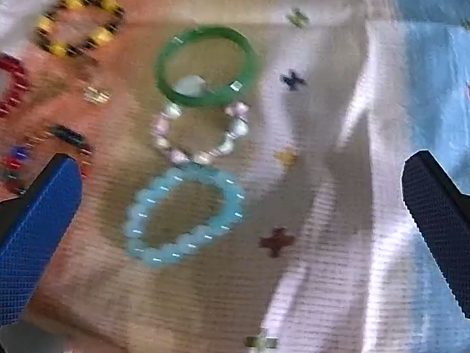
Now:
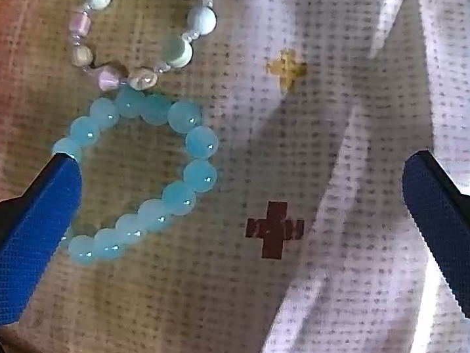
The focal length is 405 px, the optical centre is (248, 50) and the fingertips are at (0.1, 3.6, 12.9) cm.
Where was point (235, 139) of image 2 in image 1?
[253, 195]
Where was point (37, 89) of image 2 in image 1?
[126, 161]
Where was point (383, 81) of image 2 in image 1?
[343, 164]
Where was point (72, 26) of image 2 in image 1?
[152, 125]
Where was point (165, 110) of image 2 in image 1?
[212, 175]
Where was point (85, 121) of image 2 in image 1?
[159, 181]
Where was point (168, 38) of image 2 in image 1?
[216, 136]
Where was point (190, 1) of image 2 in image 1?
[230, 116]
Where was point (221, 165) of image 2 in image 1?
[245, 208]
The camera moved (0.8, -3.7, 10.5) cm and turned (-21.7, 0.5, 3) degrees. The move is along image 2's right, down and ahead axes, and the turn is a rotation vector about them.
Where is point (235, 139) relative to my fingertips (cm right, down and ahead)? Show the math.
Same point in image 1: (253, 195)
Lens distortion: small
Corrected for the turn = (253, 195) rotated by (21.7, -0.5, -3) degrees = (252, 36)
Parallax in y = 36 - 139 = -103 px
Pixels from centre = 36 - 50 = -14 px
Depth = (focal length * move down - pixels from centre * move ahead) / parallax = (405 * (-3.7) - (-14) * 10.5) / (-103) = (-1498.5 - (-147)) / (-103) = -1351.5 / (-103) = 13.1 cm
Right of the camera = (x - centre x) * depth / focal length = (235 - 248) * 13.1 / 405 = -0.4 cm
Down from the camera = (y - centre y) * depth / focal length = (139 - 50) * 13.1 / 405 = 2.9 cm
From the fingertips = (right, down, depth) - fingertips = (-0.4, 2.9, 13.1) - (0.1, 3.6, 12.9) = (-0.5, -0.7, 0.2) cm
Is that point where the fingertips would close? yes
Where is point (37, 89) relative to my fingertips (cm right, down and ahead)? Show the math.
Same point in image 1: (126, 161)
Lens distortion: too large to triangulate
Depth: about 15.2 cm
Right of the camera: about -8.8 cm
Down from the camera: about 1.6 cm
From the fingertips = (right, down, depth) - fingertips = (-8.8, 1.6, 15.2) - (0.1, 3.6, 12.9) = (-8.9, -2.0, 2.3) cm
Is that point where the fingertips would close? no
